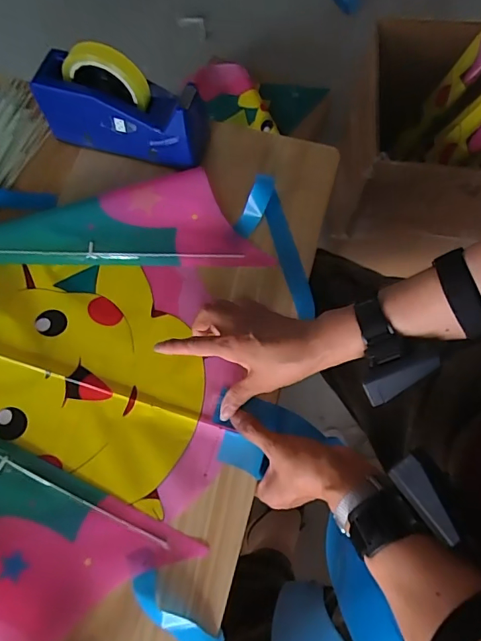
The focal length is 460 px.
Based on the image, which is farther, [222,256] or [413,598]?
[222,256]

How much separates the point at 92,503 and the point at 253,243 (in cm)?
34.3

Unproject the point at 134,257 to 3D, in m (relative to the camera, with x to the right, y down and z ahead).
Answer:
(-0.131, -0.078, 0.565)

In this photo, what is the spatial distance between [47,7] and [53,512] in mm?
1648

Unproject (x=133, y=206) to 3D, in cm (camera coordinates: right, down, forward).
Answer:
(-13.6, -14.4, 57.7)

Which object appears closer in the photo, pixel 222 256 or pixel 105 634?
pixel 105 634

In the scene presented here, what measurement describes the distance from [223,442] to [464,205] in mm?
612

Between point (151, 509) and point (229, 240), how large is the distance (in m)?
0.317

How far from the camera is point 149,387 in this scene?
516 millimetres

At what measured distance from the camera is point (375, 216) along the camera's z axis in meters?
0.836

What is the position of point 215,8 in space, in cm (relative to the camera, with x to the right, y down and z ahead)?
(-7.8, -96.0, 138.1)

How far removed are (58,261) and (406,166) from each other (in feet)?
1.744

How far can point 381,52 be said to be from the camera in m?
0.788

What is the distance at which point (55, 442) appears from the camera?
1.648 feet

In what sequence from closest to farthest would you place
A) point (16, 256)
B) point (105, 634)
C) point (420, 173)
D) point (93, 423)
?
point (105, 634) < point (93, 423) < point (16, 256) < point (420, 173)

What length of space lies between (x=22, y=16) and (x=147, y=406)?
5.401 ft

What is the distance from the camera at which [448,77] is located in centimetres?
86.4

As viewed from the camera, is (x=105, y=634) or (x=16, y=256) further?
(x=16, y=256)

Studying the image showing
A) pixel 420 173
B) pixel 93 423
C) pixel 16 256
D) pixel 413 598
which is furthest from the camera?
pixel 420 173

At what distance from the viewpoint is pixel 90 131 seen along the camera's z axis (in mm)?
590

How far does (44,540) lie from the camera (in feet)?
1.529

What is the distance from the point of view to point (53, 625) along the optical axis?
1.439 ft

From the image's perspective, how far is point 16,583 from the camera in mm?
451
